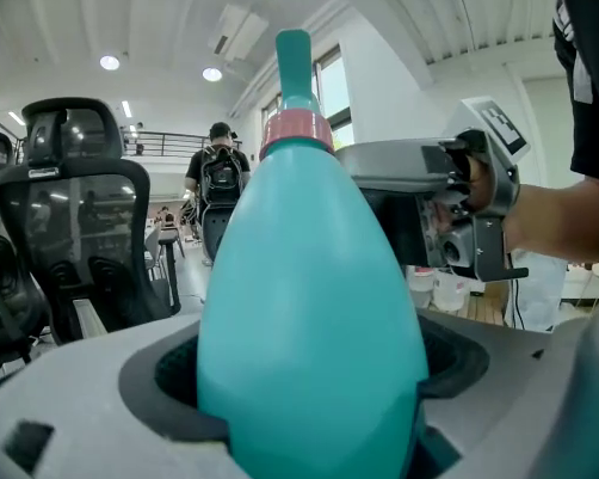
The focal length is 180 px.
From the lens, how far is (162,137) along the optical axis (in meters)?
4.036

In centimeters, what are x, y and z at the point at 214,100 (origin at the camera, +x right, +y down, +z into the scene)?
(-270.5, -417.8, 436.4)

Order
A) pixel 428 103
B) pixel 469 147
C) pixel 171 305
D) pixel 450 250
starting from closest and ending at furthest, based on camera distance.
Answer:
pixel 469 147, pixel 450 250, pixel 171 305, pixel 428 103

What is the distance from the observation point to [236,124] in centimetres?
517.5

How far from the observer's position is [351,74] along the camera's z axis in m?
2.248

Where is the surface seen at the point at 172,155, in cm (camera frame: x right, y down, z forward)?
(-366.0, -229.4, 425.4)

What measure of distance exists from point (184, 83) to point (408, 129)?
5853 mm

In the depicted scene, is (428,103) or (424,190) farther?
(428,103)

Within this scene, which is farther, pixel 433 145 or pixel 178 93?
pixel 178 93

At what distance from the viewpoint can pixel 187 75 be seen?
3.418 meters

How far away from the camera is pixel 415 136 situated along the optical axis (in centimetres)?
179.9

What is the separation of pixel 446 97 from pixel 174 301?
3.120 metres

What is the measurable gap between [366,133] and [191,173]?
7.942ft

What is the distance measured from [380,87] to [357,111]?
20.21 inches

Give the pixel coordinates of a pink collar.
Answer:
[297,130]

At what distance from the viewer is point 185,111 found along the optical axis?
404.7 cm

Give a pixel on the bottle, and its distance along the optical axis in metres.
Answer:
(309, 313), 0.057 metres

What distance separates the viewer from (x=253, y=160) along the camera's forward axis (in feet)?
16.763

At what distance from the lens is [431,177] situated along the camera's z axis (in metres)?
0.093
